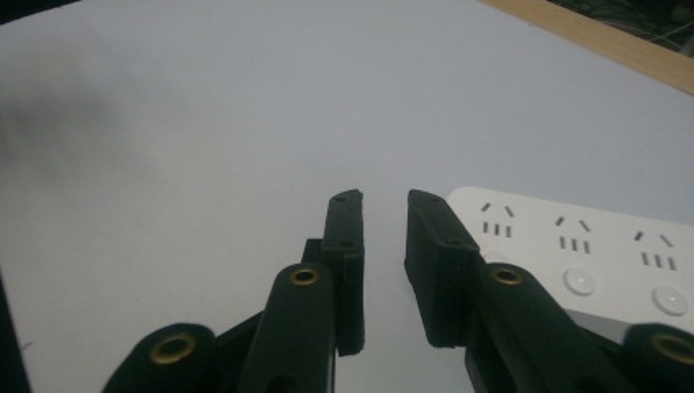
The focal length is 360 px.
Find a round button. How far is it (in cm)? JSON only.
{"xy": [668, 298], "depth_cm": 17.6}
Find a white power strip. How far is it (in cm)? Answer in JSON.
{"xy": [608, 259], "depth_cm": 19.0}
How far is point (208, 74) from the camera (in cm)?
34.8
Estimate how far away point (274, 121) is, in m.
0.30
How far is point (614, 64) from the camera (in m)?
0.34
